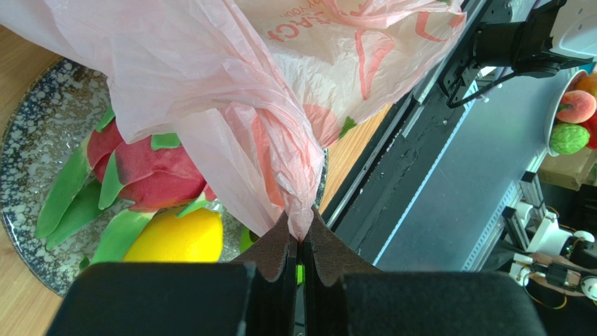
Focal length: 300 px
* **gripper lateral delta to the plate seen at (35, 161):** 18 cm left
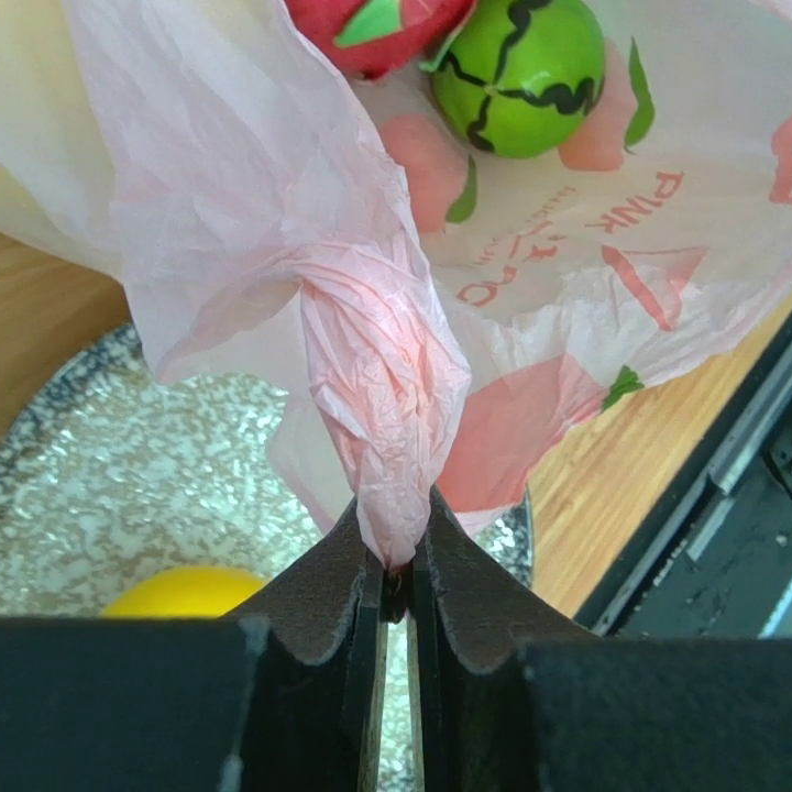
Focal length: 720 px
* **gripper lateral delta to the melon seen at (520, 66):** 5 cm right
